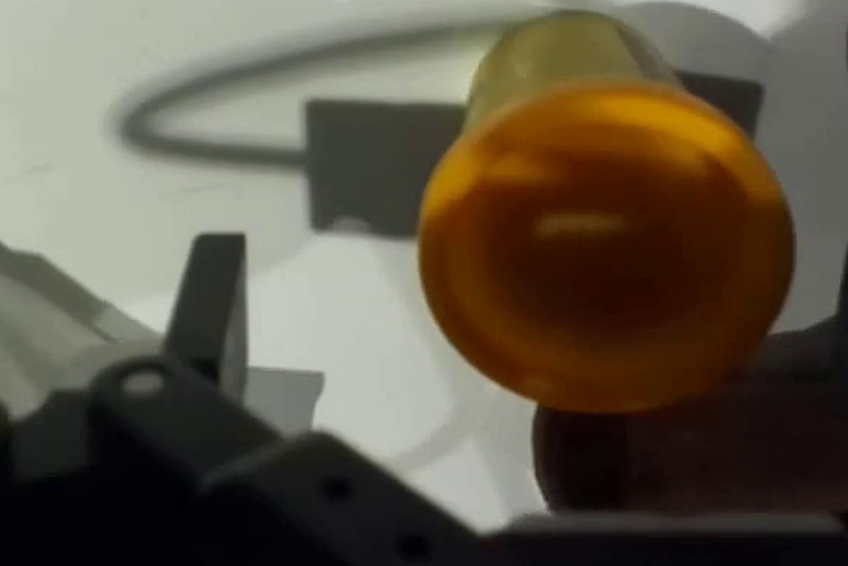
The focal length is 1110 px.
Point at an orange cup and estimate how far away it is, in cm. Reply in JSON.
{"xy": [607, 251], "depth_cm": 15.4}
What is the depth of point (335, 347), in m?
0.234
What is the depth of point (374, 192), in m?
0.217
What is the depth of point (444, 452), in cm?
24.2
